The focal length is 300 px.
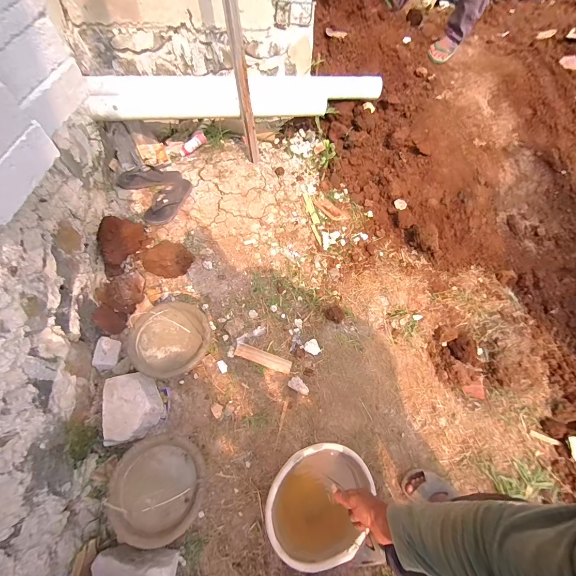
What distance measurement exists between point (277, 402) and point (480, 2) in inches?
84.16

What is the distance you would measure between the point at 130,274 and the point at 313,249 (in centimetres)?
76.8

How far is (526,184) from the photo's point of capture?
1445mm

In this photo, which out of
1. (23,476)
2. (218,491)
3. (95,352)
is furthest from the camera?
(95,352)

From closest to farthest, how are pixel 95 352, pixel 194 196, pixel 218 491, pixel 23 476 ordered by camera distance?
pixel 23 476 < pixel 218 491 < pixel 95 352 < pixel 194 196

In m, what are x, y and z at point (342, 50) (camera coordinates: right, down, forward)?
(0.292, -1.270, 1.588)

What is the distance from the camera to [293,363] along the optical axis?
1.121 meters

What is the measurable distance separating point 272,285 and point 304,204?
1.448 feet

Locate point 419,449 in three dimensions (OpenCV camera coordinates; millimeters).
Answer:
(444, 544, 1000)

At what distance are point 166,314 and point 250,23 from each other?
1288mm

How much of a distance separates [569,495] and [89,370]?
5.408 feet

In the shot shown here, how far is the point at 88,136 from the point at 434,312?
1560 millimetres

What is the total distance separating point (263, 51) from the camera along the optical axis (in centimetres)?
137.0

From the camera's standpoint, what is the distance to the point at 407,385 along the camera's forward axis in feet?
3.528

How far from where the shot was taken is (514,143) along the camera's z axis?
4.927 ft

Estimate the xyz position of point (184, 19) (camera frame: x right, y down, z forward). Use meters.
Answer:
(-0.425, -1.106, 1.222)

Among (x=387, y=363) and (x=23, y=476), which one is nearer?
(x=23, y=476)

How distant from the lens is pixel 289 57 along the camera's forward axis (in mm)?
1409

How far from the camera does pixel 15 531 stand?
69.3 cm

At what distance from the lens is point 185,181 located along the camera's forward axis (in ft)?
4.512

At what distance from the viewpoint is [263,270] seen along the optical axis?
4.177 feet

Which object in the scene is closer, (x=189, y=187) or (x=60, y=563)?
(x=60, y=563)

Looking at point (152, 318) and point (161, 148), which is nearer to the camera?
point (152, 318)
